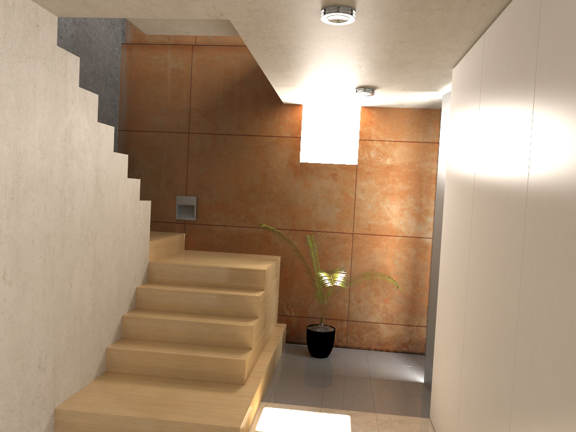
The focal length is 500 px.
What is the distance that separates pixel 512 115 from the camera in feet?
7.06

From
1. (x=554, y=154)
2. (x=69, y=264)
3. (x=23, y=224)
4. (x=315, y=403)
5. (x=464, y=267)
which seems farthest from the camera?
(x=315, y=403)

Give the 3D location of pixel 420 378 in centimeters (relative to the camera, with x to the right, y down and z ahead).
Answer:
(119, 146, 448)

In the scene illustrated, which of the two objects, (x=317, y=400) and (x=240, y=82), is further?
(x=240, y=82)

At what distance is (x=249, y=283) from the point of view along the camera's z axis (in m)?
4.31

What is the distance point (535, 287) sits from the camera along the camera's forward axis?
1798mm

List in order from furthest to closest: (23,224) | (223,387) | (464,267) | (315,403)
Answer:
(315,403), (223,387), (464,267), (23,224)

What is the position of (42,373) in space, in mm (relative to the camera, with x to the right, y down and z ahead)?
(-1425, 916, 2895)

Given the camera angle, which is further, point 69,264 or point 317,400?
point 317,400

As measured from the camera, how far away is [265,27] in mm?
2843

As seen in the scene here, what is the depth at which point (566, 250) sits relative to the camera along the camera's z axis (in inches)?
61.8

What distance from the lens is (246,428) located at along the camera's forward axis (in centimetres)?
314

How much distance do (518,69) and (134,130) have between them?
4232 millimetres

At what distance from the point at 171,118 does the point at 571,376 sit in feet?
15.3

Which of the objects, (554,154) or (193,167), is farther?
(193,167)

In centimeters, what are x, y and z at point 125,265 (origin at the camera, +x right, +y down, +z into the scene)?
(-128, 39, 393)

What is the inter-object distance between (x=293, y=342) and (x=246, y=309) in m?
1.43

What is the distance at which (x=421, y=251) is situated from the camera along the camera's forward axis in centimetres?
512

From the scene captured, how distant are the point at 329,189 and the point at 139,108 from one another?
2.22 m

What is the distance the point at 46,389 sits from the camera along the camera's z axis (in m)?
2.94

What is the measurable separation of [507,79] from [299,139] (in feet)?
10.2

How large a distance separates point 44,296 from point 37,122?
98 centimetres

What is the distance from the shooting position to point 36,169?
2.73 meters
